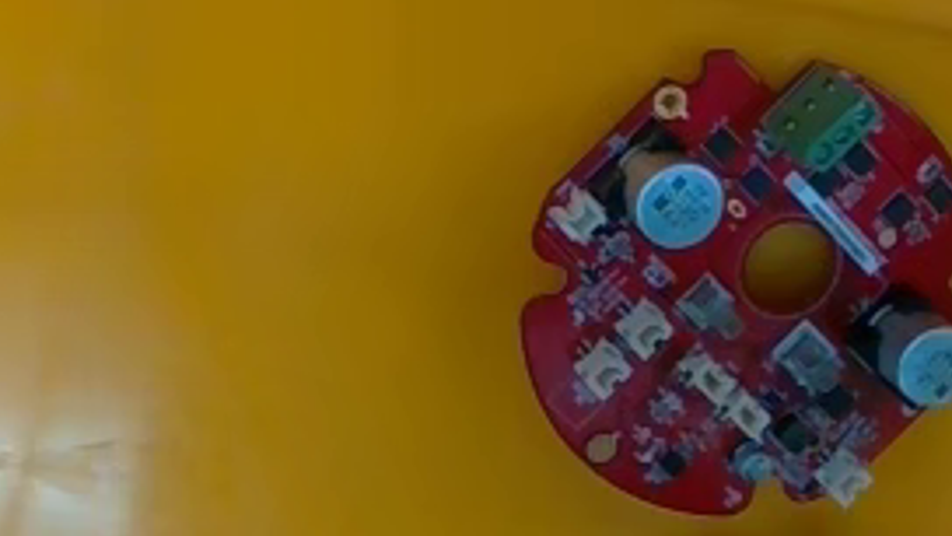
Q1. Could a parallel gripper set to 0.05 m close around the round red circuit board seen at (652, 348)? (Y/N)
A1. N

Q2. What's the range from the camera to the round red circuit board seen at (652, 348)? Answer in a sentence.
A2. The estimated depth of the round red circuit board seen at (652, 348) from the camera is 0.260 m.

